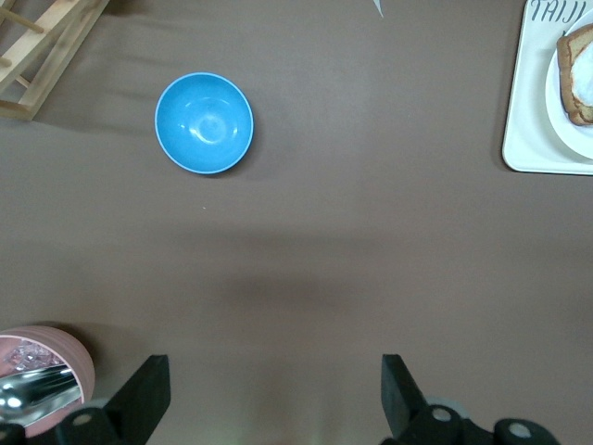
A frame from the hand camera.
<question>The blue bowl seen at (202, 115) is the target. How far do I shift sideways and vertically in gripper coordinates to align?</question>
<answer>You'd move 133mm to the left and 193mm up.</answer>
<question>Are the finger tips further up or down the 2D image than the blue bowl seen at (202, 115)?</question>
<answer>In the 2D image, the finger tips appear further down.</answer>
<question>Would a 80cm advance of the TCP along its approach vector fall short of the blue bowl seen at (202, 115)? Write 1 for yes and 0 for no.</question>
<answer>0</answer>
